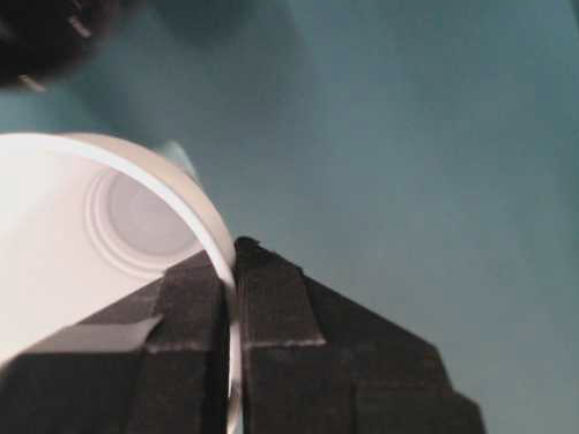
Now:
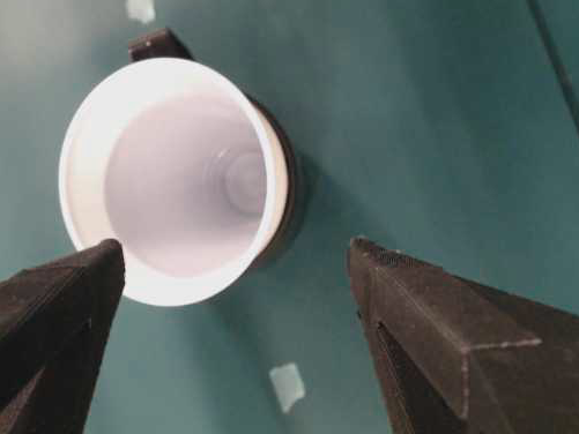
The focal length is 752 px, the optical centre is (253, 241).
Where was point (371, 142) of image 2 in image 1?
out of view
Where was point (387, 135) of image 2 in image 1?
out of view
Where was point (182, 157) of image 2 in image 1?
out of view
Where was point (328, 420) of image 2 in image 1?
[227, 208]
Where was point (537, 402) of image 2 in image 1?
on the gripper
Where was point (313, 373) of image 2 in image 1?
[203, 160]
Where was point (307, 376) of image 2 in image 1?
[198, 164]
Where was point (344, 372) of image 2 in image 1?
[238, 154]
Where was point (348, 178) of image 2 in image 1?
out of view
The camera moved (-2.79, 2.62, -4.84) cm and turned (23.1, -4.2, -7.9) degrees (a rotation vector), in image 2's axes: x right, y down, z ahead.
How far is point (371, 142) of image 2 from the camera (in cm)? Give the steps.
Match in image 1: out of view, so can't triangulate
Depth by eye ≈ 32.7 cm
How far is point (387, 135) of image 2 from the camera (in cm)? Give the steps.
Match in image 1: out of view, so can't triangulate
Depth by eye ≈ 32.6 cm
